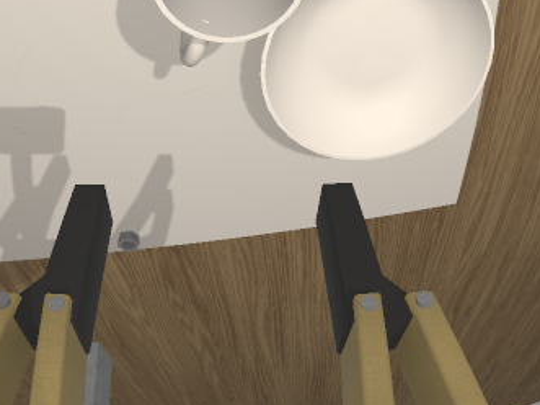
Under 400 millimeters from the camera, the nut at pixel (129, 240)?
nope
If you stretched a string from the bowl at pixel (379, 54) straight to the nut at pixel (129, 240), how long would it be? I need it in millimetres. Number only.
285
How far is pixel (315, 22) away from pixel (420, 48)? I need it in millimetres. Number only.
87
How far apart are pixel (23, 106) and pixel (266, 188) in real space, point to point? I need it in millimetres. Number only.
222
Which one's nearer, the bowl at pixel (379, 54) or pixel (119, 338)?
bowl at pixel (379, 54)
